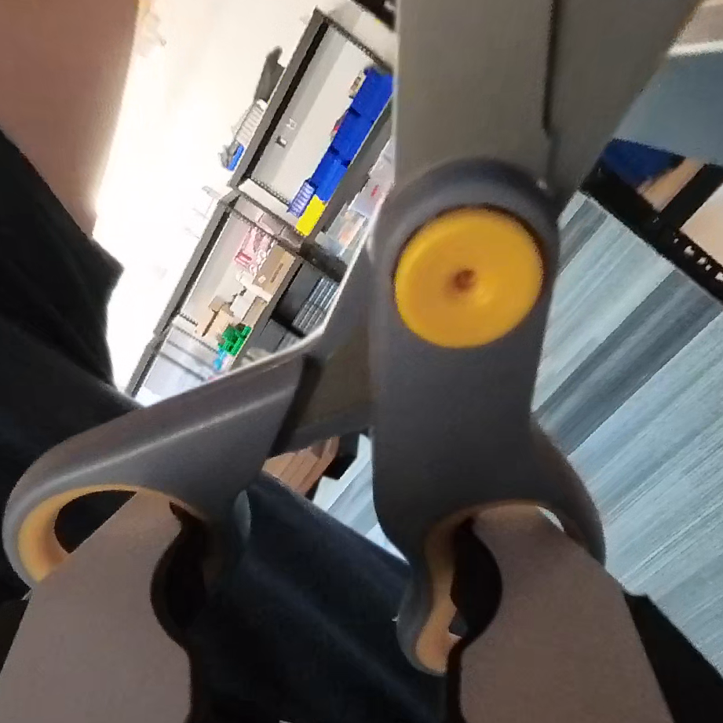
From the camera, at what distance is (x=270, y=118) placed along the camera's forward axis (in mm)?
4835

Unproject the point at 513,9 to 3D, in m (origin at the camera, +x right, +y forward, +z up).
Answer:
(0.013, 0.066, 0.030)

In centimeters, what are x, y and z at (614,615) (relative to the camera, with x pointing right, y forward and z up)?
(3.5, 8.3, -3.6)

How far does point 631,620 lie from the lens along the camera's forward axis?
82 millimetres

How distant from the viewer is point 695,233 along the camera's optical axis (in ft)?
5.140

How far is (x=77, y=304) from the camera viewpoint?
348mm

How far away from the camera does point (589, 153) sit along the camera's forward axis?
74mm

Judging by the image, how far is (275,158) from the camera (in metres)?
5.425

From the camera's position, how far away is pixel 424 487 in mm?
96

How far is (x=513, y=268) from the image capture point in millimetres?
75

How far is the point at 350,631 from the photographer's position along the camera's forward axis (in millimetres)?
258
